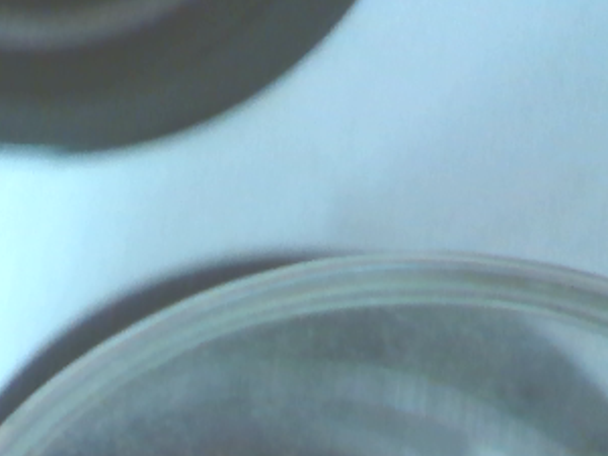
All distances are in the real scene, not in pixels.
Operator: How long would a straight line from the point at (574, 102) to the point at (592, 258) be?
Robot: I'd say 1.5 in.
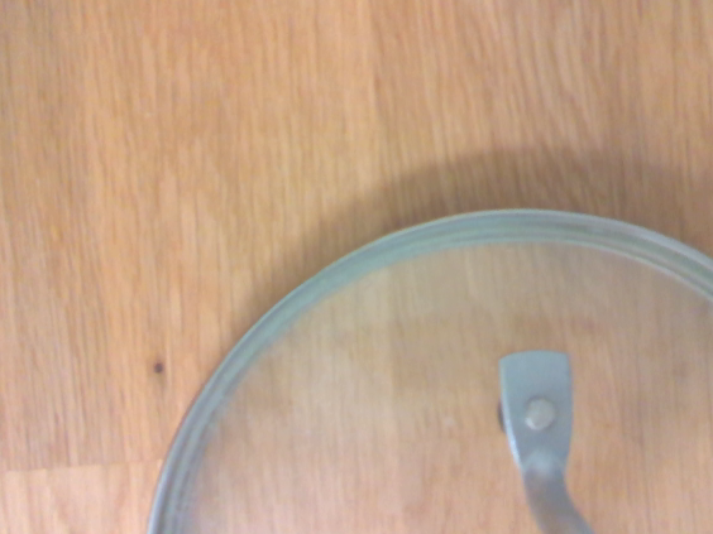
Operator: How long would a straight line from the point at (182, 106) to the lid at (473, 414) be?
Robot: I'd say 3.8 in.
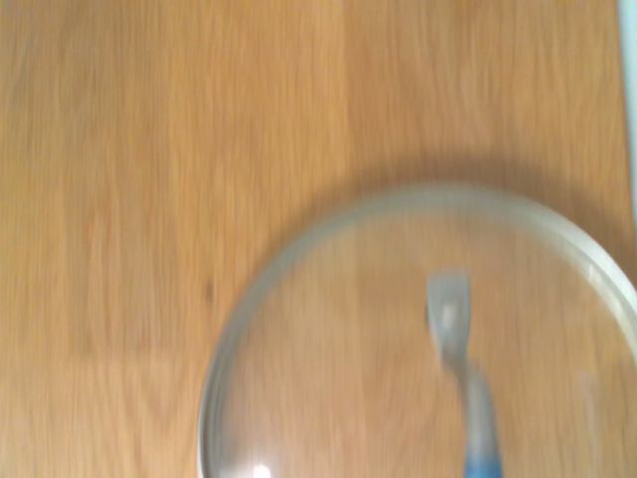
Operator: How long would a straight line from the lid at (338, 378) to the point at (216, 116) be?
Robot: I'd say 4.1 in.
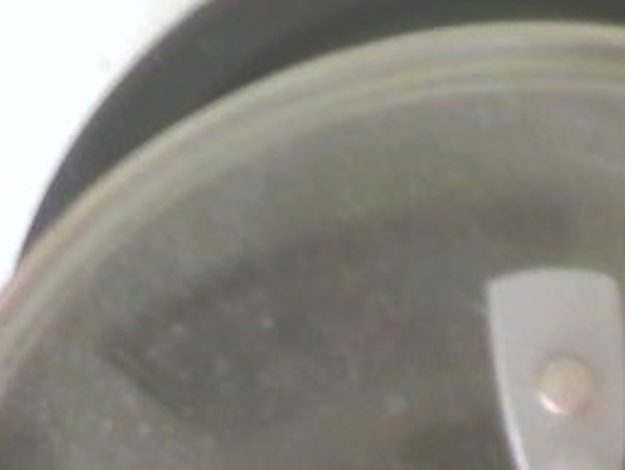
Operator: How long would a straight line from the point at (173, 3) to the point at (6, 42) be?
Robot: I'd say 1.2 in.
